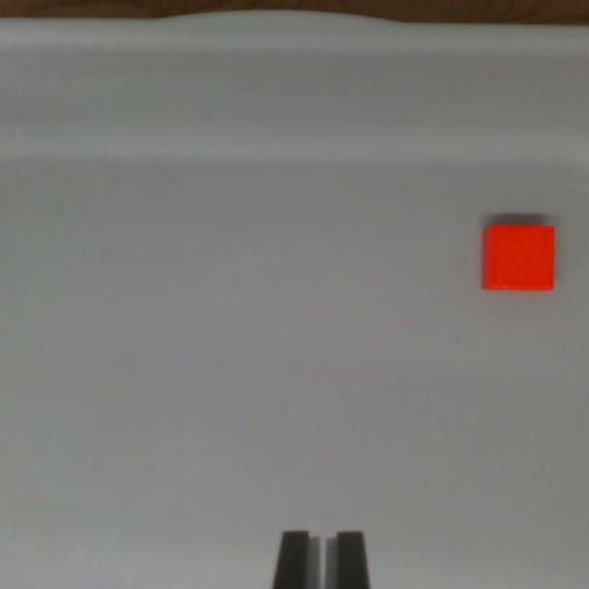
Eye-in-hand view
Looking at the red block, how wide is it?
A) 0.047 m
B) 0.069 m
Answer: A
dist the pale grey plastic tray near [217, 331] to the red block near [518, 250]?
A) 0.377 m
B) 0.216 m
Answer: B
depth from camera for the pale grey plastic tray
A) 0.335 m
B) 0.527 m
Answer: B
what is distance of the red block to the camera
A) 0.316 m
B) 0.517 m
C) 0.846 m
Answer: B
